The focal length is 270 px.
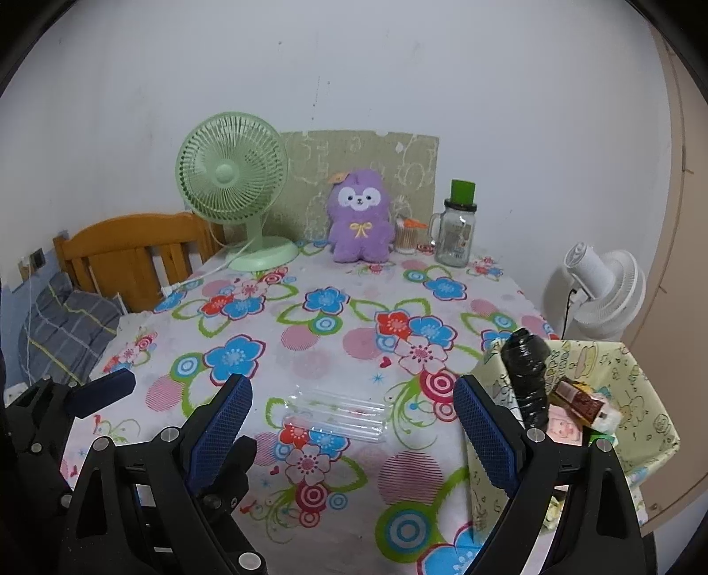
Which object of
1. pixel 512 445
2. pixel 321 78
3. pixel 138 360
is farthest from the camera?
pixel 321 78

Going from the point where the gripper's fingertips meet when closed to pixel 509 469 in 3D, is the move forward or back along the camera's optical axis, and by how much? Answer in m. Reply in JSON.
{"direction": "back", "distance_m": 0.071}

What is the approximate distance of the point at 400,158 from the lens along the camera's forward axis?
0.577 meters

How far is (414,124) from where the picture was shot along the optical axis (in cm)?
52.8

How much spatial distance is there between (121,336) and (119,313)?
0.395 m

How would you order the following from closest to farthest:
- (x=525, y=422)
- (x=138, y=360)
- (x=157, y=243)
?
(x=525, y=422) < (x=138, y=360) < (x=157, y=243)

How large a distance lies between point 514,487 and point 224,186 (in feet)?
1.659

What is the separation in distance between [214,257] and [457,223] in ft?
1.849

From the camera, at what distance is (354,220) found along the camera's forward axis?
0.541 metres

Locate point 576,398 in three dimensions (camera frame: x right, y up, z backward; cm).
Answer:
(20.5, -8.7, -17.4)

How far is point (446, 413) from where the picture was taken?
257 millimetres

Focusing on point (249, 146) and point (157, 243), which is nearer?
point (249, 146)

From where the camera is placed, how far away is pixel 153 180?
0.584m

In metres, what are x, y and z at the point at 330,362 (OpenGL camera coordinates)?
(-0.026, -0.072, -0.325)

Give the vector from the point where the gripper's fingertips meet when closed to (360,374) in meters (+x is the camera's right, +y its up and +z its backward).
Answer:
(0.009, -0.046, -0.178)

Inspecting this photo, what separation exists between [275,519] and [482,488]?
16.4 centimetres

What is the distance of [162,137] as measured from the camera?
519 mm

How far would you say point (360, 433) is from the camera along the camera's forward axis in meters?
0.241

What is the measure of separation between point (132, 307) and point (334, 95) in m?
0.966

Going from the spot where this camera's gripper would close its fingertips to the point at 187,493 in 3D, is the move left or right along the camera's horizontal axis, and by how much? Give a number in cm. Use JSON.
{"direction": "left", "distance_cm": 4.2}

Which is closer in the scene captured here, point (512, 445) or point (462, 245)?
point (512, 445)

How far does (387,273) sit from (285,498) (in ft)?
1.427

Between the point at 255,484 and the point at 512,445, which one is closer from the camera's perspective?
the point at 512,445

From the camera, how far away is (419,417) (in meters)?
0.255

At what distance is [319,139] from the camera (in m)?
0.559

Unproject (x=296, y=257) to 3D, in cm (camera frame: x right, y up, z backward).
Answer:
(-12.5, 10.3, -60.0)

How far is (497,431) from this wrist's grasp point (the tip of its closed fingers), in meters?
0.074
